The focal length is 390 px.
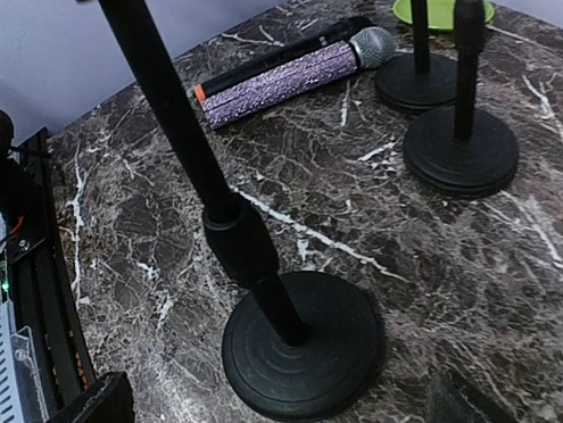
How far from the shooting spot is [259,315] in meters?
0.263

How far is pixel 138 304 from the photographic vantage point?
1.027 ft

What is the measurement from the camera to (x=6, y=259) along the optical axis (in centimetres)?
39.2

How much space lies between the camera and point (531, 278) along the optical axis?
24.0 centimetres

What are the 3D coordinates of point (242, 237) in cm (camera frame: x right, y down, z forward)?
(-1.5, 1.0, 14.8)

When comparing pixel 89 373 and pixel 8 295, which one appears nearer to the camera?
pixel 89 373

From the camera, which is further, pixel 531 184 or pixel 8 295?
pixel 8 295

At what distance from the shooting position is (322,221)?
1.057 feet

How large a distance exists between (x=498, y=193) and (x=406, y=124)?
0.120 m

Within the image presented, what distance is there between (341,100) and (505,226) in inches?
8.94

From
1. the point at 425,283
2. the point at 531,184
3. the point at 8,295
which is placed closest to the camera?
the point at 425,283

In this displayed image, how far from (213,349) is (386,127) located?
0.858 feet

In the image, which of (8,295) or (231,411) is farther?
(8,295)

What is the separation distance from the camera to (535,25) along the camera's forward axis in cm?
43.5

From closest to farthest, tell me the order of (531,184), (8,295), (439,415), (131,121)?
(439,415)
(531,184)
(8,295)
(131,121)

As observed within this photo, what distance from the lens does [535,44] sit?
40.7 cm

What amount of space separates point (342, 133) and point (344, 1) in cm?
35.9

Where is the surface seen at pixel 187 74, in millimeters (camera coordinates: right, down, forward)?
(-143, -207, 555)

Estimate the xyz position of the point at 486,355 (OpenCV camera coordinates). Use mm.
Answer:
(133, 94, 219)

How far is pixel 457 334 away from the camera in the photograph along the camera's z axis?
0.766ft

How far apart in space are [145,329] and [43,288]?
0.503 feet

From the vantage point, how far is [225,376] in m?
0.256

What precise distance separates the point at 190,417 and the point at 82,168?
0.365m
